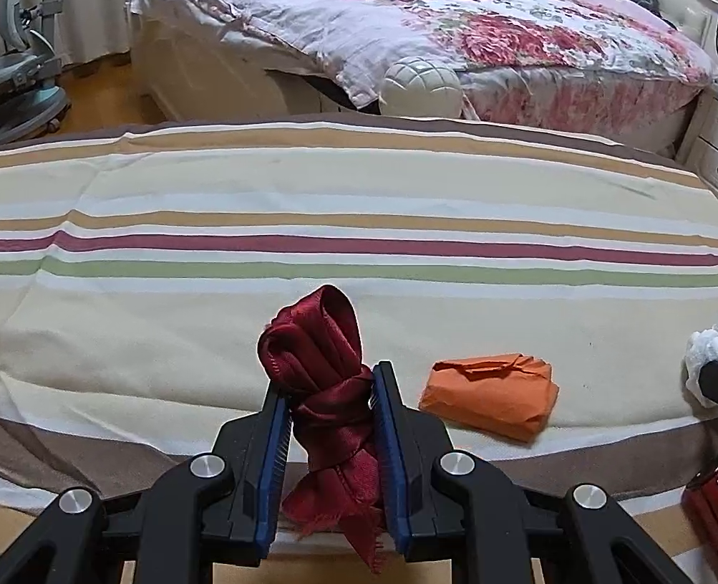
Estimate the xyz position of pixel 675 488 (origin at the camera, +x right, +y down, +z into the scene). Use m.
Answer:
(0.145, 0.090, 0.146)

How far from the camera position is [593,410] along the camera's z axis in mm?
173

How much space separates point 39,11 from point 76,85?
27.90 inches

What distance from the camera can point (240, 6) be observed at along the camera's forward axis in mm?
653

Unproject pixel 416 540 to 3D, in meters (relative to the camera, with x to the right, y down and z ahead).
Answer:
(0.010, 0.041, 0.064)

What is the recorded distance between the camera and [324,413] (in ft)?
0.342

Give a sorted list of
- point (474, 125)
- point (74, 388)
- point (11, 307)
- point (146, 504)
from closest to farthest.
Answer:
point (146, 504)
point (74, 388)
point (11, 307)
point (474, 125)

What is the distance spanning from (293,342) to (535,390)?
108mm

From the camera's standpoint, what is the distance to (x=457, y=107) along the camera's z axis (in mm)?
439

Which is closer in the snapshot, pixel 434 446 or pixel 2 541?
pixel 434 446

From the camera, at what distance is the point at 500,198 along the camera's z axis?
0.270 metres

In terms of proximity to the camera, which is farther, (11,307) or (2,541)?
(11,307)

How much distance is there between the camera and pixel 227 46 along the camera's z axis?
68.0cm

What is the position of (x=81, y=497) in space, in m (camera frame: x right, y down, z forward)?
(-0.048, 0.037, 0.060)

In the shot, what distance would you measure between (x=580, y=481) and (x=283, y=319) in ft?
0.449

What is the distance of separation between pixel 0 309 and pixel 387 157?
260mm

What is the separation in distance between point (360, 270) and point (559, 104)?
642 millimetres

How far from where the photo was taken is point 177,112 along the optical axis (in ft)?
4.617

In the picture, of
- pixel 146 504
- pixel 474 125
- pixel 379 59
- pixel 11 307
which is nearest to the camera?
pixel 146 504

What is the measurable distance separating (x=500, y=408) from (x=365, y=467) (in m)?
0.079

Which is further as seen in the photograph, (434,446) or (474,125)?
(474,125)

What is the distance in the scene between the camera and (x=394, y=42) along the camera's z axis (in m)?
0.466

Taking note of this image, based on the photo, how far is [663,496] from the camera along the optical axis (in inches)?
5.65
